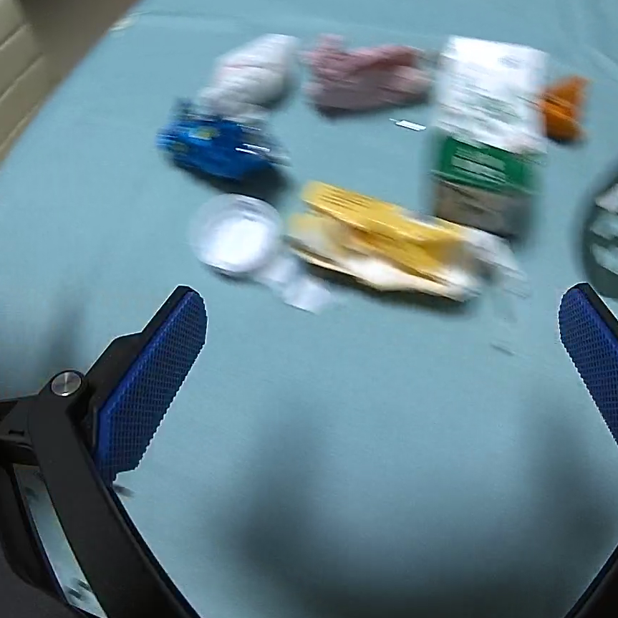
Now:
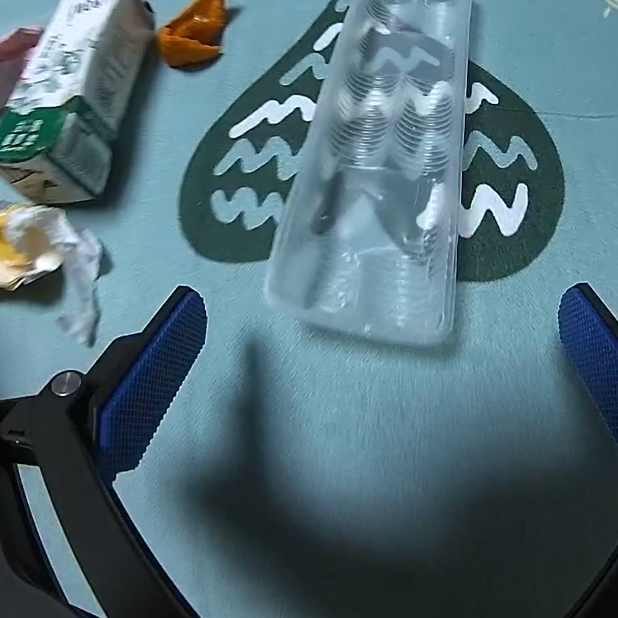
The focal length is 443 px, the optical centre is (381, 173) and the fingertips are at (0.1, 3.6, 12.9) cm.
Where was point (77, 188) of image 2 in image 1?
[502, 221]
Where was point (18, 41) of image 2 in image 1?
[397, 56]
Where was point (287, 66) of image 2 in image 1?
out of view
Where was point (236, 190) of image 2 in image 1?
[611, 249]
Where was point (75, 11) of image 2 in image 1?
[484, 60]
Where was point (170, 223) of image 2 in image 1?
[565, 264]
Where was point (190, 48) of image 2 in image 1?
[567, 126]
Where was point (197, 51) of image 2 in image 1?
[571, 129]
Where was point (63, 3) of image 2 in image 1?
[455, 42]
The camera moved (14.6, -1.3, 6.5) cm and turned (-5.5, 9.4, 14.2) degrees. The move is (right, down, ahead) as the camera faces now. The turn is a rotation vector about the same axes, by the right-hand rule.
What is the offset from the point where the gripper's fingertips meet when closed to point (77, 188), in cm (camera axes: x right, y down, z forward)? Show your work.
Same point in image 1: (502, 221)
Lens distortion: too large to triangulate
Estimated depth ≈ 14.2 cm
Right of the camera ≈ -11.8 cm
Down from the camera ≈ 0.6 cm
Offset = (right, down, depth) - fingertips = (-11.8, 0.6, 14.2) - (0.1, 3.6, 12.9) = (-11.9, -3.0, 1.3) cm
Would the fingertips close on that exact spot? no
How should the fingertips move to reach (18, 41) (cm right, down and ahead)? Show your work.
Same point in image 1: (397, 56)
Lens distortion: too large to triangulate
Estimated depth ≈ 16.8 cm
Right of the camera ≈ -19.3 cm
Down from the camera ≈ -7.0 cm
Offset = (right, down, depth) - fingertips = (-19.3, -7.0, 16.8) - (0.1, 3.6, 12.9) = (-19.4, -10.6, 3.9) cm
Would the fingertips close on that exact spot? no
